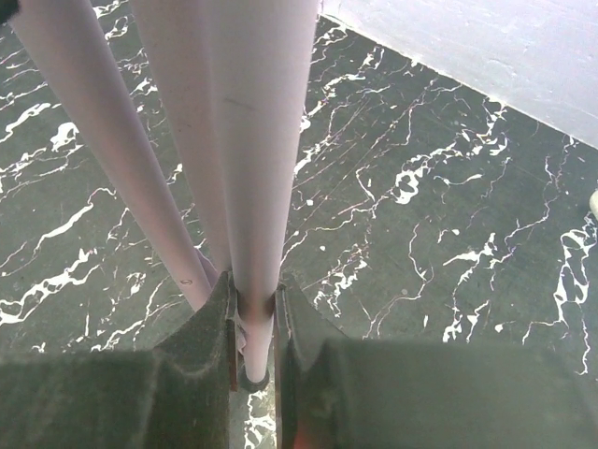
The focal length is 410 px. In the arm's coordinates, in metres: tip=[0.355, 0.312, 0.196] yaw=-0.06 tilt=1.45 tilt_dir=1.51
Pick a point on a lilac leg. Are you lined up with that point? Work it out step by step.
Lilac leg: at (242, 140)
Where the gripper would land if it went straight down: (260, 280)
Offset right in the image ≈ -0.005 m
Offset up in the image ≈ -0.004 m
Image right, in the arm's axes = (cos(yaw), sin(yaw)) = (cos(-0.06), sin(-0.06)) = (0.998, -0.060)
Image up, in the arm's axes = (-sin(yaw), cos(yaw)) = (0.060, 0.998)
Move = offset right × image right + offset up × image up = -0.005 × (0.998, -0.060) + (-0.004) × (0.060, 0.998) = (-0.005, -0.004) m
New position = tip + move = (0.355, 0.312) + (-0.005, -0.004) = (0.350, 0.308) m
Length of the move = √((-0.005)² + (-0.004)²) = 0.006 m
Lined up (within 0.02 m)? 0.006 < 0.02, so yes
